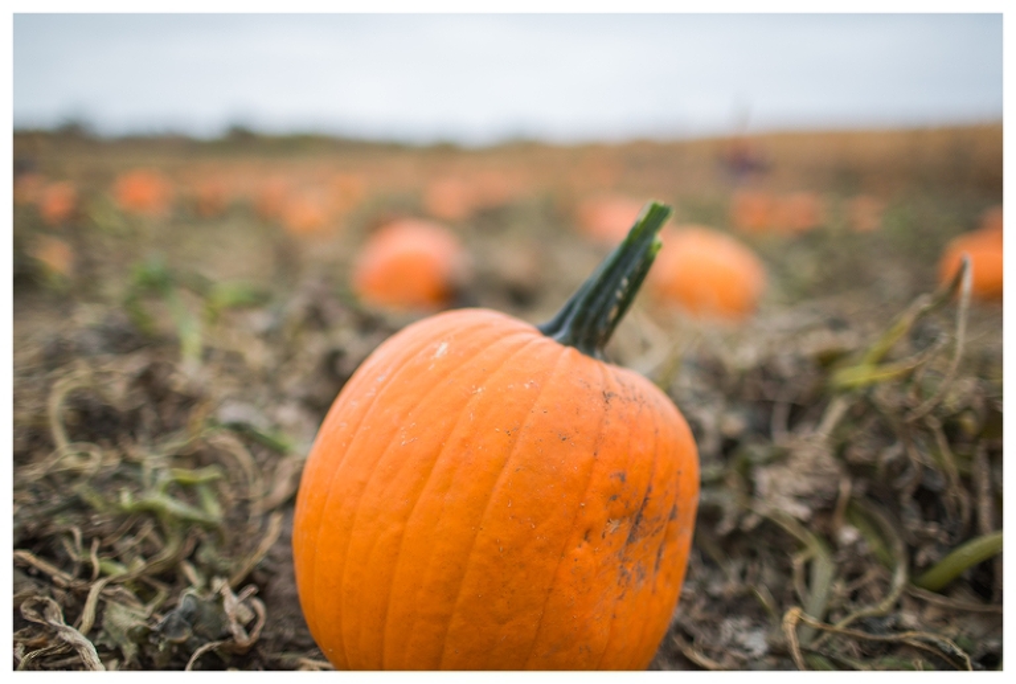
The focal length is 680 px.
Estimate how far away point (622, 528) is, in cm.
39.4
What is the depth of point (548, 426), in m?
0.38
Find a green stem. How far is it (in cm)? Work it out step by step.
Pixel: (610, 287)
Opposite edges: (568, 345), (668, 207)
Span in pixels = √((668 - 568)² + (345 - 207)²) = 170 px
Physical span ≈ 11.4 cm
Distance = focal length · physical span / span in pixels = 680 · 11.4 / 170 = 45.6 cm
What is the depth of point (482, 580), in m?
0.37
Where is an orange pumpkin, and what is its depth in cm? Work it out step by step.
Pixel: (499, 495)
Opposite edges: (320, 642), (666, 217)
Span in pixels = √((666 - 320)² + (642 - 217)²) = 548 px
Physical span ≈ 31.2 cm
Distance = focal length · physical span / span in pixels = 680 · 31.2 / 548 = 38.7 cm
